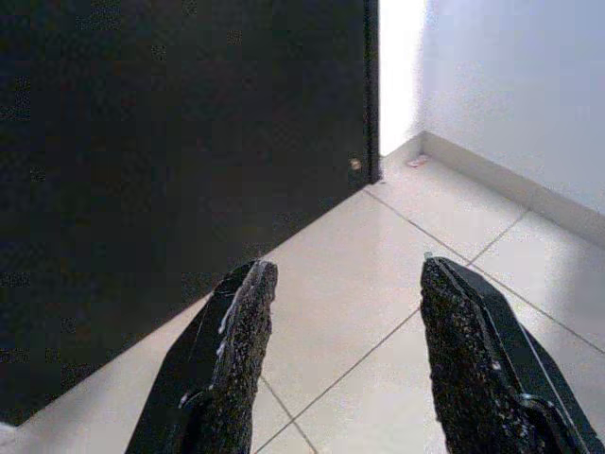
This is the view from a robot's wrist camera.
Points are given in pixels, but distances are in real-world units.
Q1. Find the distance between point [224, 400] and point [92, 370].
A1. ~1070 millimeters

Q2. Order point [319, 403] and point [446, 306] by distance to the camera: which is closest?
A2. Point [446, 306]

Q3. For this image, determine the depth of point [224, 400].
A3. ~70 millimeters

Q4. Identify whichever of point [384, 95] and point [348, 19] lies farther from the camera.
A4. Point [384, 95]

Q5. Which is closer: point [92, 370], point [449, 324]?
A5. Point [449, 324]

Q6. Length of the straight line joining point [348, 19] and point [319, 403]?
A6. ~862 millimeters

